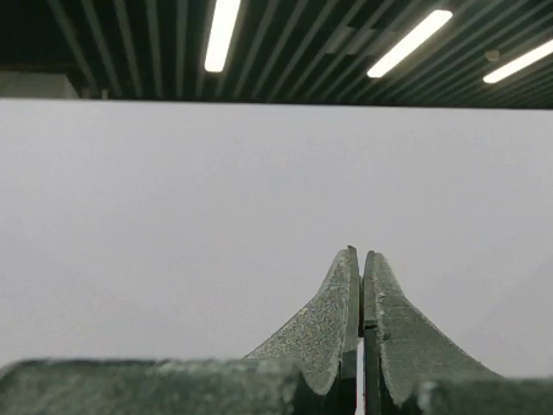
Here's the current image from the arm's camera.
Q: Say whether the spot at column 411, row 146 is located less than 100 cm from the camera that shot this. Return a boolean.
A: True
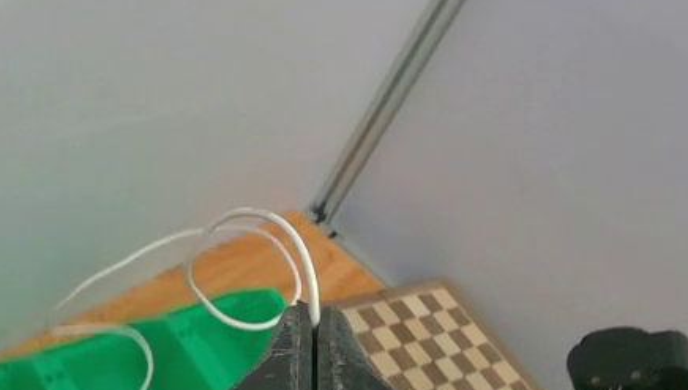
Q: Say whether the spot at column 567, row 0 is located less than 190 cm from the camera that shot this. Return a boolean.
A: True
